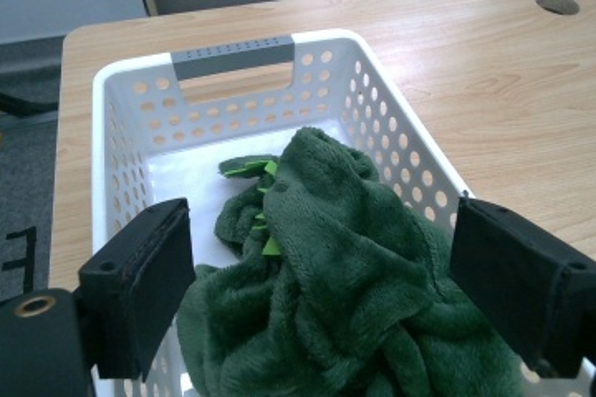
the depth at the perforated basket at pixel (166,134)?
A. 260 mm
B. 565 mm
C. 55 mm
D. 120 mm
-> A
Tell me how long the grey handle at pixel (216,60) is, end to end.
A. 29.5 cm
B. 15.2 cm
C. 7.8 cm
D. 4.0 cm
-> C
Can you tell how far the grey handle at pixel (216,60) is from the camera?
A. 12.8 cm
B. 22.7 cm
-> B
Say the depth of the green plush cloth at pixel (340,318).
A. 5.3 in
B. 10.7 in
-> A
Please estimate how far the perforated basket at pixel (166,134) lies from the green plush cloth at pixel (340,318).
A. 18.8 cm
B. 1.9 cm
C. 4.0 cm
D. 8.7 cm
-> A
